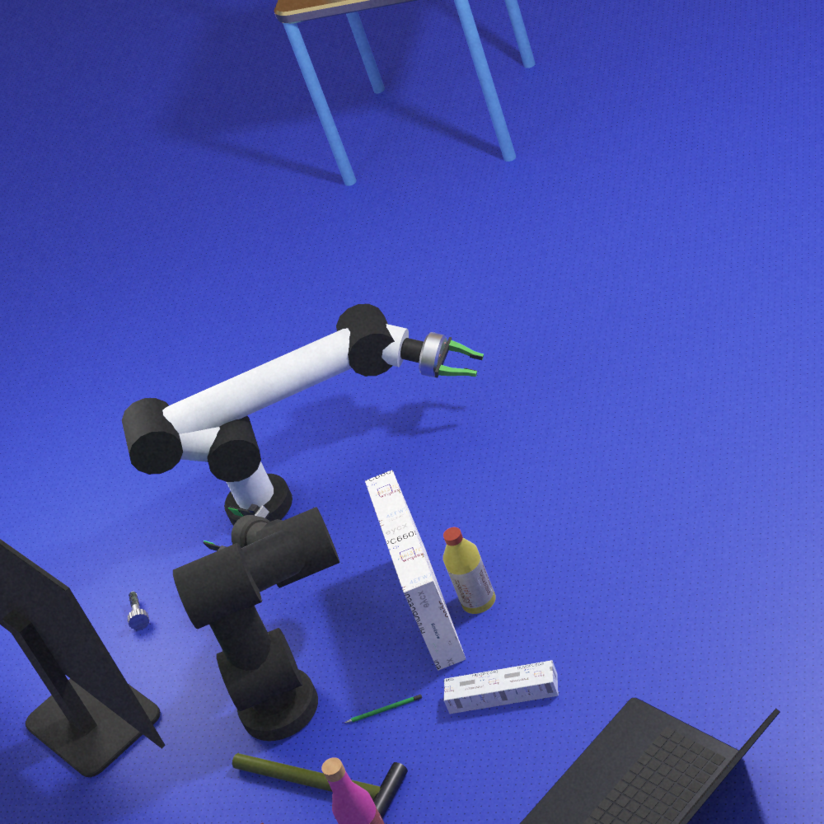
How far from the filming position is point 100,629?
3.299m

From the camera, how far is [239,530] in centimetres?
313.2

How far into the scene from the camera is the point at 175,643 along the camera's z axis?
3.216 m

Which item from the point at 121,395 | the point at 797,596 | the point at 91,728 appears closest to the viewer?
the point at 797,596

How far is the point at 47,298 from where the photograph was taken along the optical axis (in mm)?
4181

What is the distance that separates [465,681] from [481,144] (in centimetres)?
160.4

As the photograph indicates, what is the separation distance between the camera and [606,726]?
2.787 meters

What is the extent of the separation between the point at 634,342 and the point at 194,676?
3.417ft

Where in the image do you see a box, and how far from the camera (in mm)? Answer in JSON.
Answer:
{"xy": [414, 570], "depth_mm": 2893}

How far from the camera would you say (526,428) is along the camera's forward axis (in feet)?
11.037

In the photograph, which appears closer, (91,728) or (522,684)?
(522,684)

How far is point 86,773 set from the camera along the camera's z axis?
3.034 meters

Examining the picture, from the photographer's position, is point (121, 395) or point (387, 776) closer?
point (387, 776)

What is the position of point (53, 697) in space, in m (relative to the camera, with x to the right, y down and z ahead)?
(-0.608, 0.485, 3.089)

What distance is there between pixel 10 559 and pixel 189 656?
0.530m

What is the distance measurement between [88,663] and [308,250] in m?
1.430

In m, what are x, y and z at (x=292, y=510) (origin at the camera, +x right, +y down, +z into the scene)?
(-0.223, 0.183, 3.388)

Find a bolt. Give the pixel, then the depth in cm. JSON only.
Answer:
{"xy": [137, 614], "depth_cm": 324.5}

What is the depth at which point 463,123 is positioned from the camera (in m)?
4.216
